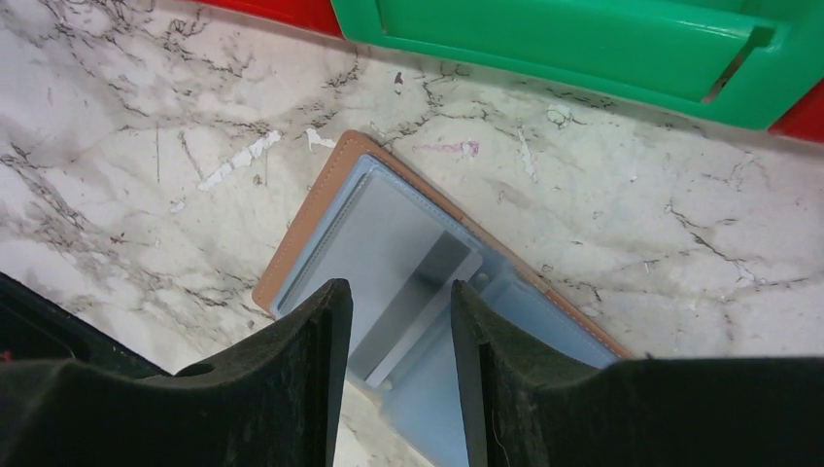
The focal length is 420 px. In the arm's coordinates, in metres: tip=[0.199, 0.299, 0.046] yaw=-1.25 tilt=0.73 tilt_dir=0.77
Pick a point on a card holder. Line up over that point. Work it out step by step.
Card holder: at (379, 233)
Where the gripper would land: (425, 269)
Offset right in the picture ≈ -0.021 m
Offset up in the picture ≈ 0.013 m
Picture right, in the arm's axes = (cos(yaw), sin(yaw)) = (cos(-1.25), sin(-1.25)) = (0.315, -0.949)
Picture up, in the arm's axes = (-sin(yaw), cos(yaw)) = (0.949, 0.315)
Move = offset right × picture right + offset up × picture up = -0.021 × (0.315, -0.949) + 0.013 × (0.949, 0.315) = (0.006, 0.024) m
Goal = tip + move = (0.199, 0.299) + (0.006, 0.024) = (0.205, 0.323) m
Distance to move = √(0.006² + 0.024²) = 0.025 m
Lined up before moving (within 0.02 m)? 0.025 ≥ 0.02, so no
